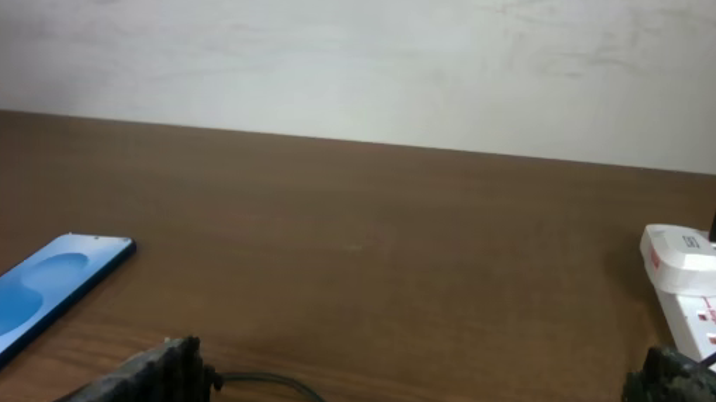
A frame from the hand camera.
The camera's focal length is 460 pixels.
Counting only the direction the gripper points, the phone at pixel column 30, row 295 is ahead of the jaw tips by 20.6 centimeters.
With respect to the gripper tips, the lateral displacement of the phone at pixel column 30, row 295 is 30.0 centimeters to the left.
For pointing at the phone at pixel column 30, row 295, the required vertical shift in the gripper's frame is down.
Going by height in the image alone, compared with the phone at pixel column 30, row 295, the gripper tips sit lower.
